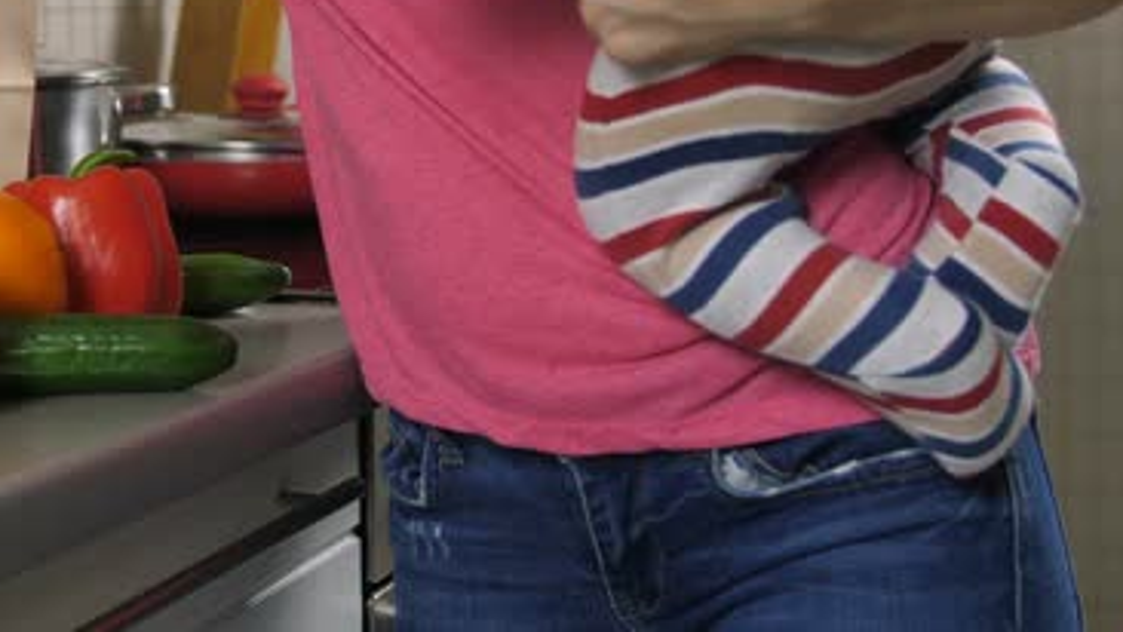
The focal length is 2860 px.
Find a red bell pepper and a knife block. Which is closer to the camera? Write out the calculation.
Red bell pepper: pixel (111, 234), depth ≈ 125.6 cm
Knife block: pixel (222, 38), depth ≈ 205.8 cm
Compare the depths: 125.6 < 205.8
Closer: red bell pepper
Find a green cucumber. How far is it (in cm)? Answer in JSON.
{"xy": [105, 354], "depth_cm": 115.3}
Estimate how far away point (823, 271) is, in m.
0.981
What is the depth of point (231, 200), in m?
1.516
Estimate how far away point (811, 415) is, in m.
1.014
